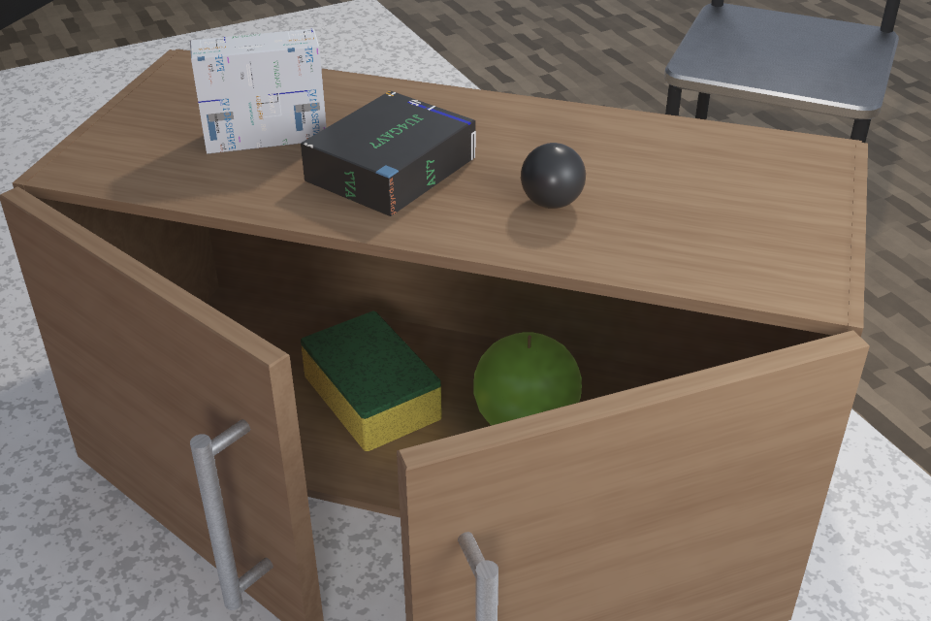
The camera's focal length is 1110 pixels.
Operator: How far is it from the point at [882, 341] over to the box located at [389, 151]?
Robot: 1.91 m
Operator: need distance the ball located at [553, 176] to the sponge located at [371, 379]
Robot: 0.26 m
Operator: From the camera's point of view, is the point at [508, 33] or the ball located at [553, 176] farther away?
Robot: the point at [508, 33]
